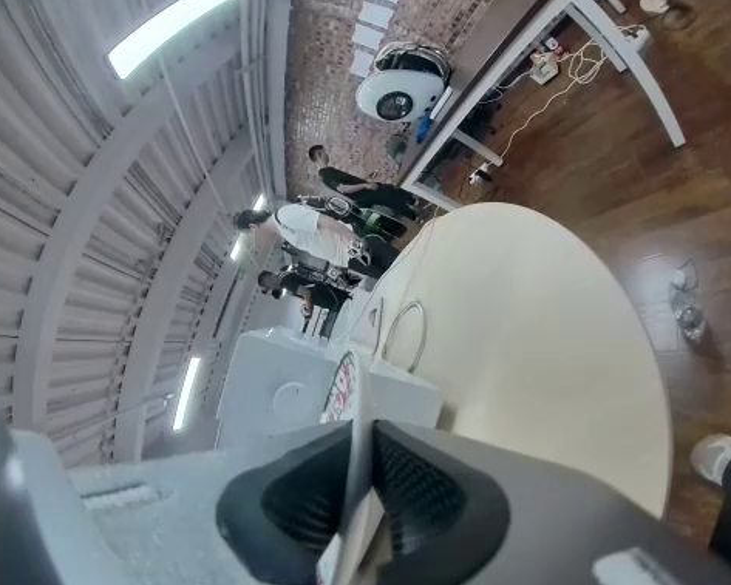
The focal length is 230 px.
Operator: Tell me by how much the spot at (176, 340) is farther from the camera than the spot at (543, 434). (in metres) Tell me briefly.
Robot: The difference in camera distance, the spot at (176, 340) minus the spot at (543, 434), is 2.962m.
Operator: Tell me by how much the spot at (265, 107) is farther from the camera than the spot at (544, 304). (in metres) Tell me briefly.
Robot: The difference in camera distance, the spot at (265, 107) minus the spot at (544, 304), is 2.421m.
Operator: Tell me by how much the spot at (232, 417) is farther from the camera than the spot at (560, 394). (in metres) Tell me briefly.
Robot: The difference in camera distance, the spot at (232, 417) minus the spot at (560, 394), is 0.055m.
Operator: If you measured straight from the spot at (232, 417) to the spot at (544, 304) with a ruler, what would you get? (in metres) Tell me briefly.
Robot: The distance separating the spot at (232, 417) and the spot at (544, 304) is roughly 0.334m.
